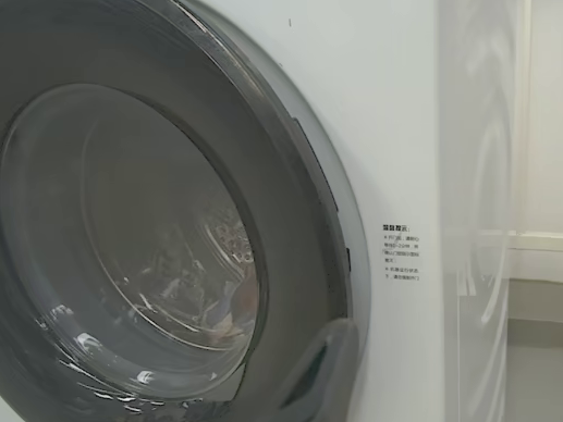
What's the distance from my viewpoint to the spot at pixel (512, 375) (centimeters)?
Approximately 98.9 cm.
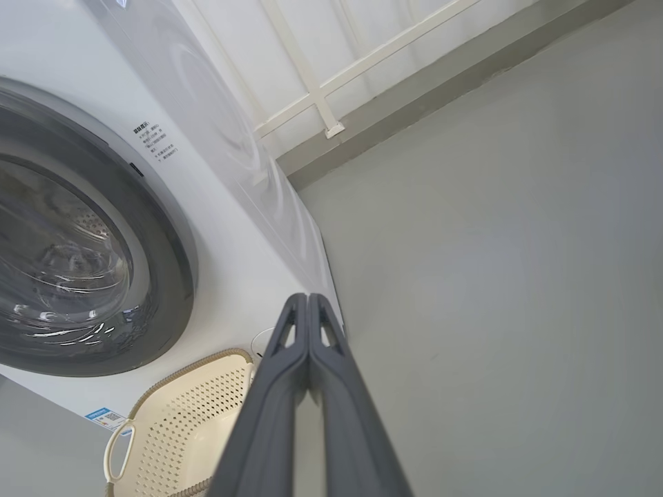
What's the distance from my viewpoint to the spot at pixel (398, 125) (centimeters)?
Approximately 119.1 cm.
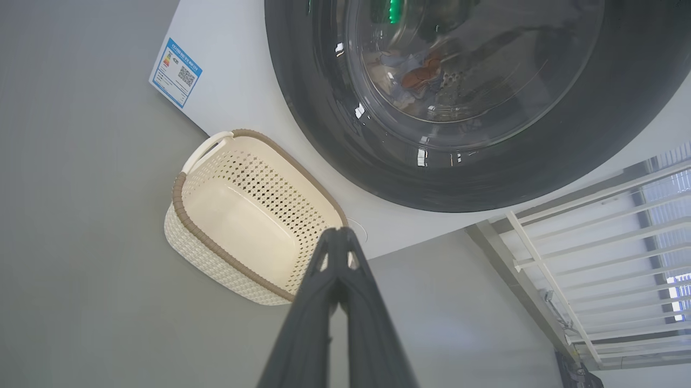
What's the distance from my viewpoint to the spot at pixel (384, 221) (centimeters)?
Approximately 53.6 cm.
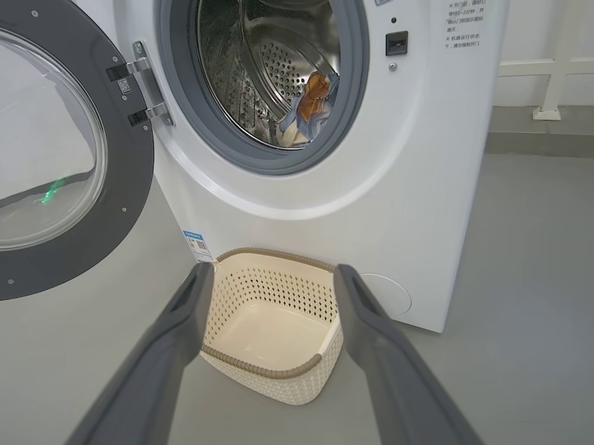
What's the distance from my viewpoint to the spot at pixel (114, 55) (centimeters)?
Approximately 41.7 cm.
